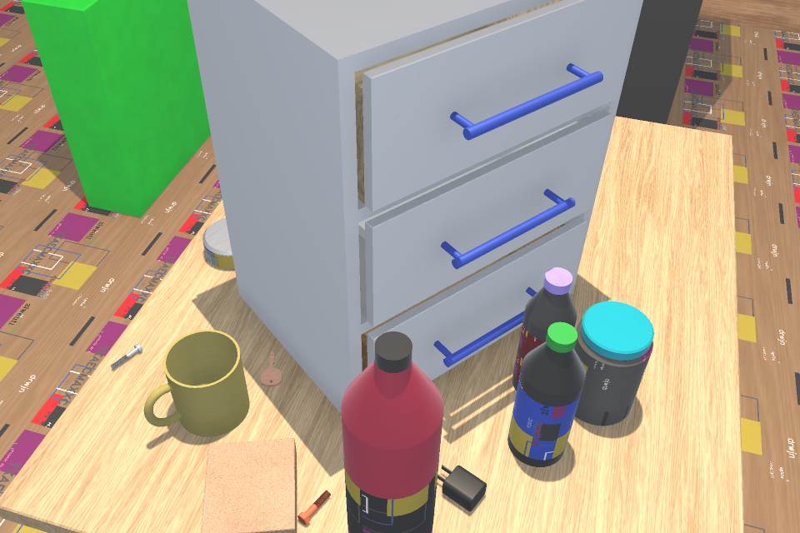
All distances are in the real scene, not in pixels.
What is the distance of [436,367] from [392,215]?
0.916ft

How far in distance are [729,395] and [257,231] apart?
615 mm

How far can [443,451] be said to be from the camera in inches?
35.62

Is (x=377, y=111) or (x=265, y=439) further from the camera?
(x=265, y=439)

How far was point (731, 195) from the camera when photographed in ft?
4.159

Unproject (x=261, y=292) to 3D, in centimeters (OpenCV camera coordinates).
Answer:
(-17.8, 3.4, 99.8)

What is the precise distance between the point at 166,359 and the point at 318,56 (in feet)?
1.399

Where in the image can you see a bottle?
(547, 398)

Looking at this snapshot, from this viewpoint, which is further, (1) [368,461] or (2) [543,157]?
(2) [543,157]

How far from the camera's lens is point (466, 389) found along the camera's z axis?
97.1cm

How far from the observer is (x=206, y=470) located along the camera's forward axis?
84.3cm

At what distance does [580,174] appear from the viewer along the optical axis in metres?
0.899

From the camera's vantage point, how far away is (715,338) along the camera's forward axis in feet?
3.412

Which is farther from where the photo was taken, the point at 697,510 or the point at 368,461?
the point at 697,510

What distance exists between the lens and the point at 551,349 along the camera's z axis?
2.588ft

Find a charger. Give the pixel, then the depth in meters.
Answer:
(462, 487), 0.843 meters

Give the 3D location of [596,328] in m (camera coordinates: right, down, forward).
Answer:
(0.218, 0.069, 0.865)

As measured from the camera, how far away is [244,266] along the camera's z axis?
100.9cm

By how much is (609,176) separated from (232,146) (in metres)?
0.693
